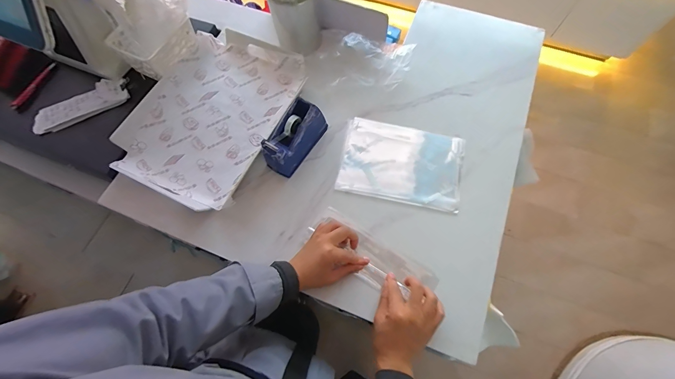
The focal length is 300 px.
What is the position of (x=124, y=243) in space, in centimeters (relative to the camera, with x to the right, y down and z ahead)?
(-107.7, 27.3, 153.2)

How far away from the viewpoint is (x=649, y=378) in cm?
95.0

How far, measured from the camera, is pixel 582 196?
1.389m

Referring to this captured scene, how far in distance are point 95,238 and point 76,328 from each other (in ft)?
5.111

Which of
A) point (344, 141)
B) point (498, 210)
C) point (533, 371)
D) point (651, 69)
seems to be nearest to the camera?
point (498, 210)

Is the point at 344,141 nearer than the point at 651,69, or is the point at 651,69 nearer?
the point at 344,141

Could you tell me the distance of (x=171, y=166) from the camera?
592mm

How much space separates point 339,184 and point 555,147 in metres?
1.642

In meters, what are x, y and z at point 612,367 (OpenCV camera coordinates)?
(0.979, 0.633, 1.077)

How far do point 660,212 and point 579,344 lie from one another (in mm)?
730

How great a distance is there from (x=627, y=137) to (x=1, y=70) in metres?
2.366

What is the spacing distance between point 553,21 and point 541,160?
30.81 inches

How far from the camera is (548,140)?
1.693m

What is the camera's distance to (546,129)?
1704mm

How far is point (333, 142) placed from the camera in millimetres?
611

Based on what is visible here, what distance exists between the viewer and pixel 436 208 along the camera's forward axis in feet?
1.827

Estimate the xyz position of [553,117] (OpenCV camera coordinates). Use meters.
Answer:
(1.213, -0.402, 1.700)

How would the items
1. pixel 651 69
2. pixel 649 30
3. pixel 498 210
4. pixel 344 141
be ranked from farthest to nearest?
pixel 651 69 > pixel 649 30 > pixel 344 141 > pixel 498 210

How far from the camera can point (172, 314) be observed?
0.355 meters

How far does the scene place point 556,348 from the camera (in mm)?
1221

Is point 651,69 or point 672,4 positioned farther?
point 651,69

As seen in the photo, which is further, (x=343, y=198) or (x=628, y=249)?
(x=628, y=249)

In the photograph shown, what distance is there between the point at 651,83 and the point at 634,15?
0.394m
